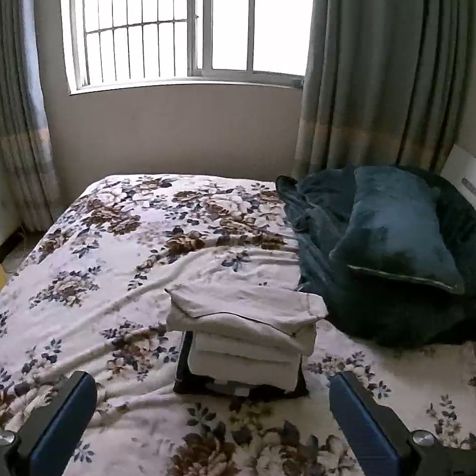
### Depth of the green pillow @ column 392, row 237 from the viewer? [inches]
Estimated at 29.9 inches.

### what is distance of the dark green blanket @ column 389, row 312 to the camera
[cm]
The camera is 73.4 centimetres from the dark green blanket @ column 389, row 312.

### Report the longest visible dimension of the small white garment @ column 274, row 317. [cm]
I'd guess 30.4 centimetres.

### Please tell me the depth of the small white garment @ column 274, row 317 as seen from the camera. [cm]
Estimated at 61.6 centimetres.

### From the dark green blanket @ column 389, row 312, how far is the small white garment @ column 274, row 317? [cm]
It comes to 37.5 centimetres.

